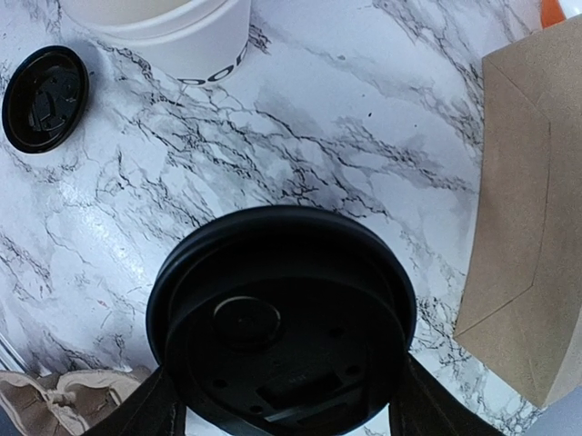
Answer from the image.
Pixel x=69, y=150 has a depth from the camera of 21.1 cm.
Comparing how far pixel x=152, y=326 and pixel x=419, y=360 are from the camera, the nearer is pixel x=152, y=326.
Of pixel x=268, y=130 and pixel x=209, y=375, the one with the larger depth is pixel x=268, y=130.
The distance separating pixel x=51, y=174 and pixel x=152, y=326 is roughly 21.1 cm.
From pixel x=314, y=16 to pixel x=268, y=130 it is 10.0 cm.
